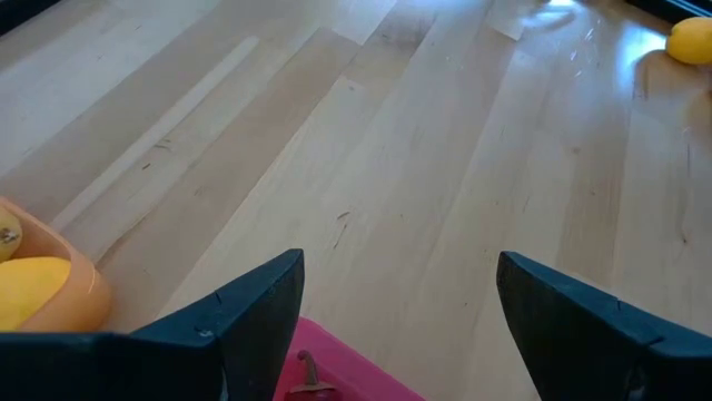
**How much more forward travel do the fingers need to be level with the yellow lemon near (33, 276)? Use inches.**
Approx. 2.0 inches.

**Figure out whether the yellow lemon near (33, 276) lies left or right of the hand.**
Left, as far as I can tell.

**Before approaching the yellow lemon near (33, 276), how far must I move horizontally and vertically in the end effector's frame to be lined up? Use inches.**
Shift 6.5 inches left and 1.4 inches down.

